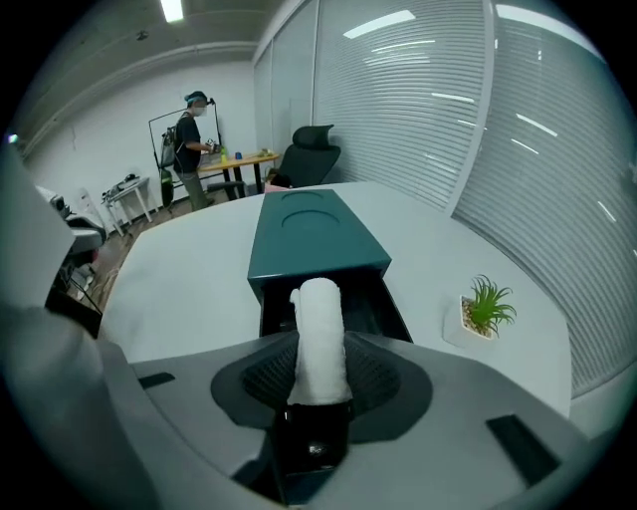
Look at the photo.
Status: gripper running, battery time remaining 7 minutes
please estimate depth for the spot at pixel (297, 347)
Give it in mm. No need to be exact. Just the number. 101
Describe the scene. A dark green box with an open black drawer sits on a white table, with a rolled white item at the gripper in front of it. A small potted plant stands to the right, beside a wall of glass panels with blinds. In the background, a person in a dark shirt and face mask stands at a wooden-topped table near a black office chair.
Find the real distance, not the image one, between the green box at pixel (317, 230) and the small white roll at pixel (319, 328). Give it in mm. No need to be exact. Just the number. 127
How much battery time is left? 7 minutes
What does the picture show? A wide-angle gripper view of a white table with a dark green drawer box, a rolled white item and a small potted plant, in a room where a person stands at another table.
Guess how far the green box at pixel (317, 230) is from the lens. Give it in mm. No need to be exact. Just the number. 196
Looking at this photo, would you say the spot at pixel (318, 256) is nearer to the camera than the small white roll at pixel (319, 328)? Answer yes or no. No
